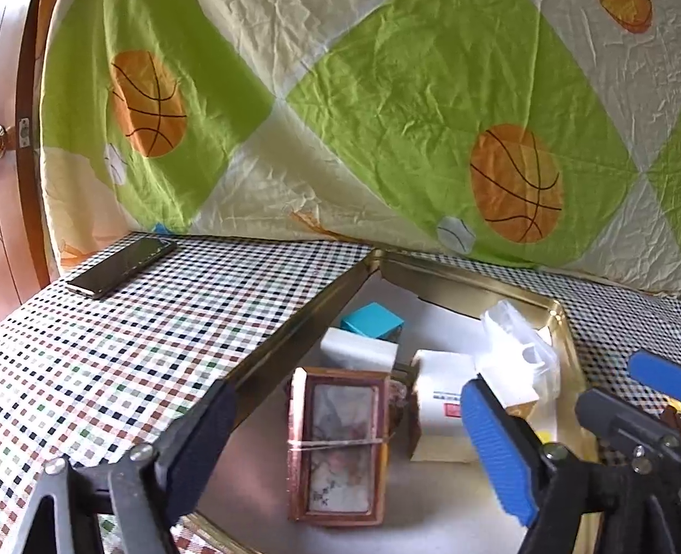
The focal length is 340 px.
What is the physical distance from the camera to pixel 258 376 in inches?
7.28

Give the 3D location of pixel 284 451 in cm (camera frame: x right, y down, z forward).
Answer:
(-3.1, 9.5, 16.2)

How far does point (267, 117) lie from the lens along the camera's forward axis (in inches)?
15.24

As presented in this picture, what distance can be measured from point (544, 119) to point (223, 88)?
0.415 meters

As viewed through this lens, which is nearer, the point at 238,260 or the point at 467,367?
the point at 467,367

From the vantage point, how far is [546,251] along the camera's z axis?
16.63 inches

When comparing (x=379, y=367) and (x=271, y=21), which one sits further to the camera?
(x=271, y=21)

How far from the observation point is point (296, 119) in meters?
0.386

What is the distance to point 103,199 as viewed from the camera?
43.6 cm

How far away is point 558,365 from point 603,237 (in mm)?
367

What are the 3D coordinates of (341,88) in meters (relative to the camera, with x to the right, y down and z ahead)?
(0.000, -0.225, 0.351)

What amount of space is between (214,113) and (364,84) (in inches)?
7.58

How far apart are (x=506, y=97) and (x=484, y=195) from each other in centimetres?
13.5

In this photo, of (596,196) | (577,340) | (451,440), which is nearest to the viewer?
(451,440)

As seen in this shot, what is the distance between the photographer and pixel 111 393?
18.7 centimetres

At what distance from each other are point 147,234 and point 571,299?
63.3 cm

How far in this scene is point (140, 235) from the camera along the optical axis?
0.454 metres

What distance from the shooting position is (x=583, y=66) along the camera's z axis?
0.296m

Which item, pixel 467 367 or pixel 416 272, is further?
pixel 416 272

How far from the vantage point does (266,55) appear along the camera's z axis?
33.7 centimetres

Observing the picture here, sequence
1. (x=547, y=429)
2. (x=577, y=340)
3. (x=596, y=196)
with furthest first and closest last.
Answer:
(x=596, y=196), (x=577, y=340), (x=547, y=429)

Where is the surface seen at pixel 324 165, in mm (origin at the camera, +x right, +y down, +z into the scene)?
(-21, -144, 413)

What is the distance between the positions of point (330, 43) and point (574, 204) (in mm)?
390
